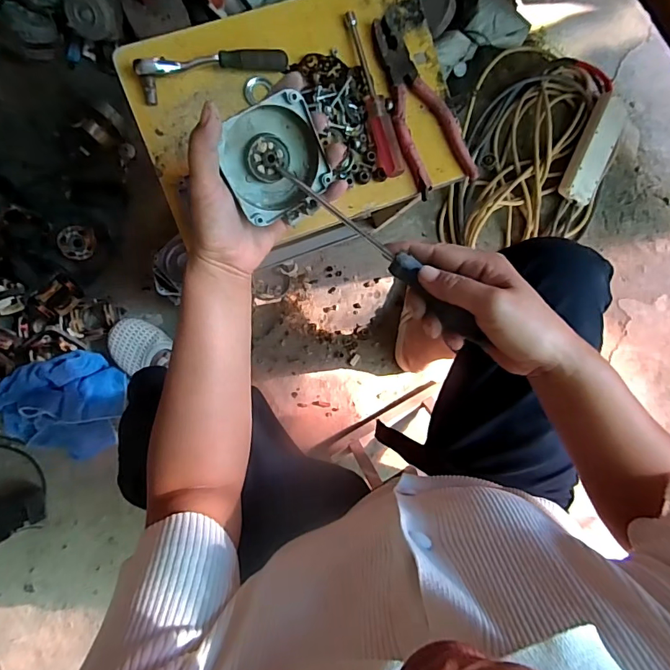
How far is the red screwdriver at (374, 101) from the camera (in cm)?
48.9
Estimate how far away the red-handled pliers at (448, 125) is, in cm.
49.5
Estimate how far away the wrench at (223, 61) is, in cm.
46.0
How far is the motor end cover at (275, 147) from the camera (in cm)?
36.5
